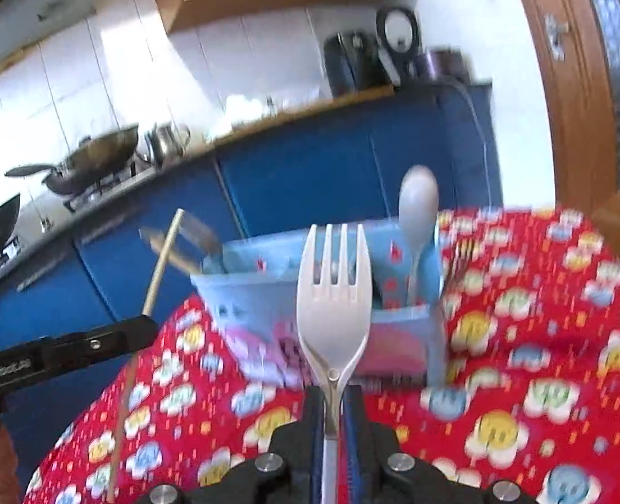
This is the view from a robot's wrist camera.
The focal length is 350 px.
Q1. Check whether the distance from the camera to point (450, 171) exceeds 90 inches. True or false?
A1. false

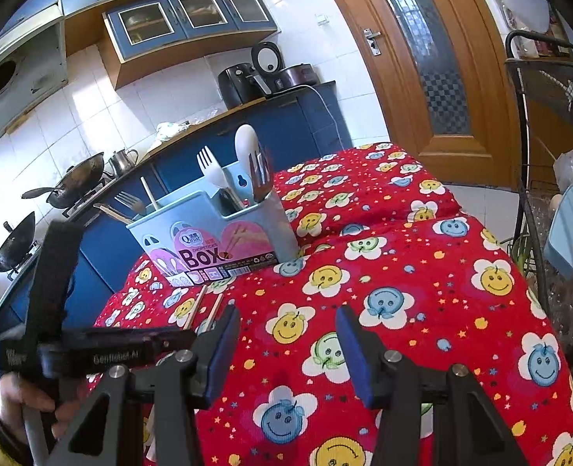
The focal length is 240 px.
Q2. Check whether the distance from the camera to point (327, 166) exceeds 7 inches. True or false?
A2. true

